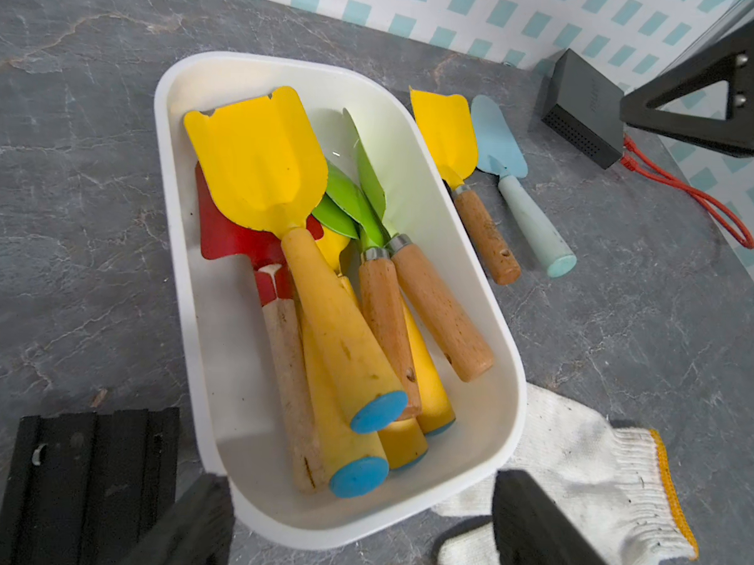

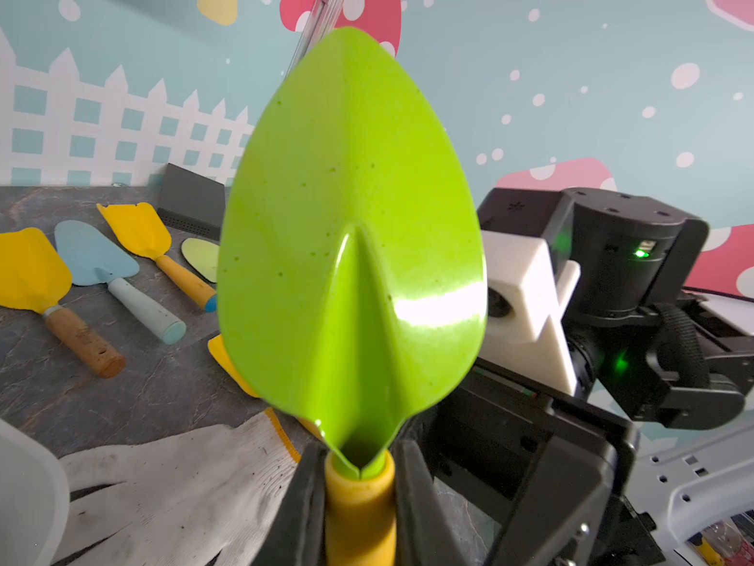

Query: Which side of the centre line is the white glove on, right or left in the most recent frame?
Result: Left.
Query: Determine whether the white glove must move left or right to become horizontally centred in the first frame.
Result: Left.
